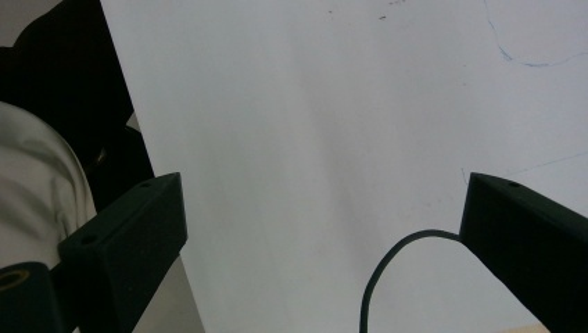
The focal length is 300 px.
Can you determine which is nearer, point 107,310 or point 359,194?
point 107,310

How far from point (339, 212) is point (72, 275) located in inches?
9.12

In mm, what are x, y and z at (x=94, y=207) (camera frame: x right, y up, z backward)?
(-318, -66, -479)

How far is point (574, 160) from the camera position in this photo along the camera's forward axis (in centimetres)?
25.3

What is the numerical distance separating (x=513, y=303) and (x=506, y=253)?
247 millimetres

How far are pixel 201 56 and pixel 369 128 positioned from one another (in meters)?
0.167

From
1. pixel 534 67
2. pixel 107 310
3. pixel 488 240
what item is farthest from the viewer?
pixel 534 67

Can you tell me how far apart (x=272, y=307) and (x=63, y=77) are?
45.7 cm

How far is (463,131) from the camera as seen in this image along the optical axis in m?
0.261

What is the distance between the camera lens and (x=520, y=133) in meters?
0.256

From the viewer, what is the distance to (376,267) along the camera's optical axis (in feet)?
0.892

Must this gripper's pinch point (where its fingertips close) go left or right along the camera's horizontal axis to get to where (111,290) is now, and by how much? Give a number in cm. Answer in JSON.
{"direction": "left", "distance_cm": 4.6}

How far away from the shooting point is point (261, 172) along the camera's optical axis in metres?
0.278

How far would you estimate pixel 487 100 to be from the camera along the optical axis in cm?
25.8

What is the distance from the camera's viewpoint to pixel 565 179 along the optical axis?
0.836 ft

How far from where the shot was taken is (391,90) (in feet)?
0.868

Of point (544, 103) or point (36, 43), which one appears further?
point (36, 43)

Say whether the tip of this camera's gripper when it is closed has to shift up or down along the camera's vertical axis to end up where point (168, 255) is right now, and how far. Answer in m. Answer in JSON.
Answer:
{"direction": "down", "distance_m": 0.019}

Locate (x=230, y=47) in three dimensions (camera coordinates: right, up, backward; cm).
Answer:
(-5.7, 10.9, -27.6)

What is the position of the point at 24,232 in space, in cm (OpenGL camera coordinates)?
(-32.1, -7.9, -35.8)

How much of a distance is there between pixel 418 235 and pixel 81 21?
54.7 cm

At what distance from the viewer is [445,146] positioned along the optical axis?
26.2 centimetres

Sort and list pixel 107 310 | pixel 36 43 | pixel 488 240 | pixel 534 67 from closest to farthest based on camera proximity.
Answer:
pixel 107 310
pixel 488 240
pixel 534 67
pixel 36 43

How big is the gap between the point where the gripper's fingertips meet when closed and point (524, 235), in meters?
0.063

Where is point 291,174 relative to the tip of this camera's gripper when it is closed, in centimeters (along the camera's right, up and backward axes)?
(-1.0, -0.1, -16.3)

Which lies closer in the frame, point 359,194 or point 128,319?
point 128,319

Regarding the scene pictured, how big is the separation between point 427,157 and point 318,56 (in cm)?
13.2
